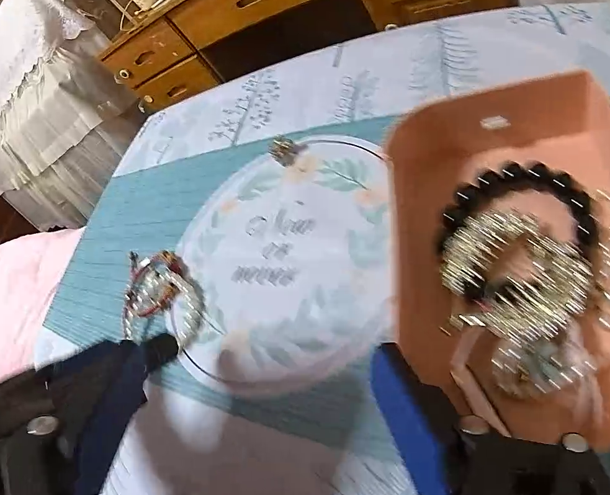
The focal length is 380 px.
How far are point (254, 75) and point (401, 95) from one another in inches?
8.53

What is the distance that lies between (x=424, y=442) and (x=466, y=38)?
1.064 ft

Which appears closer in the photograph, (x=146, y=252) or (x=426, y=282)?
(x=426, y=282)

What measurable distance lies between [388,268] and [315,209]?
73 millimetres

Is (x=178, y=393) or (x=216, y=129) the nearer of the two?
(x=178, y=393)

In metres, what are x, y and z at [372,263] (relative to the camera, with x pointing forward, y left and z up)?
(0.211, -0.038, -0.009)

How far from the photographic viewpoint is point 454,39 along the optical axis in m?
0.283

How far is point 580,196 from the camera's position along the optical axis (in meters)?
0.154

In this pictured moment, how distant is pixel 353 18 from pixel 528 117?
0.804 metres

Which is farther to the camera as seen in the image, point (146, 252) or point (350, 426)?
point (146, 252)

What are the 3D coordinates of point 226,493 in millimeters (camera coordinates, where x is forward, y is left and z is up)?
(173, 39, -135)

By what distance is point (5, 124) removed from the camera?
1322 millimetres

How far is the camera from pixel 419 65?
0.284 metres

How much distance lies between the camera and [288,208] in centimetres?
26.8

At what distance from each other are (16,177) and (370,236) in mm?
2115

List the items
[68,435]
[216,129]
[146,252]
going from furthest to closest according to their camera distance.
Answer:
[216,129] > [146,252] > [68,435]

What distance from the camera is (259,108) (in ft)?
1.212

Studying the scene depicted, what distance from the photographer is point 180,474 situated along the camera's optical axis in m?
0.191

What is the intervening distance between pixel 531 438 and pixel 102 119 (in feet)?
4.644

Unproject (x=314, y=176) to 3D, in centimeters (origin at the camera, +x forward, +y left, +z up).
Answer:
(27.3, -0.7, 5.1)

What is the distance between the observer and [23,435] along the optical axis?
0.056m

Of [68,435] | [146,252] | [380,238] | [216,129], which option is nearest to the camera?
[68,435]

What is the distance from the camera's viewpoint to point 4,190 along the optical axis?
1762 millimetres
